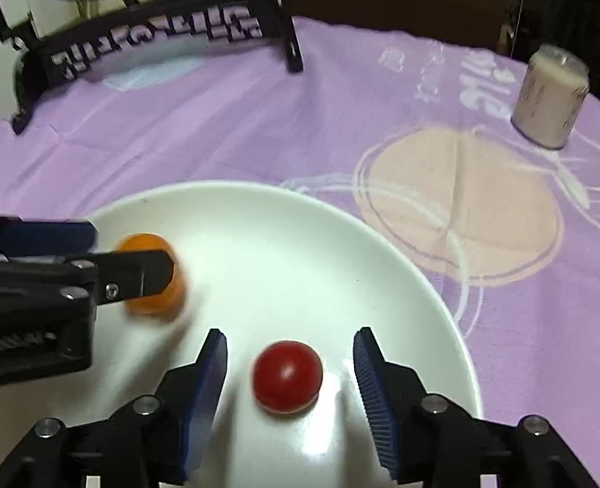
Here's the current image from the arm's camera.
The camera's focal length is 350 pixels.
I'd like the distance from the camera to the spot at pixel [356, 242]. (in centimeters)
17.7
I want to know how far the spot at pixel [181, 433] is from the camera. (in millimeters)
69
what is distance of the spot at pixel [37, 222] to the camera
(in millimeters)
134
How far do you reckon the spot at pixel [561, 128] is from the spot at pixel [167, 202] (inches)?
13.4
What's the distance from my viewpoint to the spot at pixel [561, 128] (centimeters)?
25.3
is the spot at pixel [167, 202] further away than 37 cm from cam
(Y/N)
N.
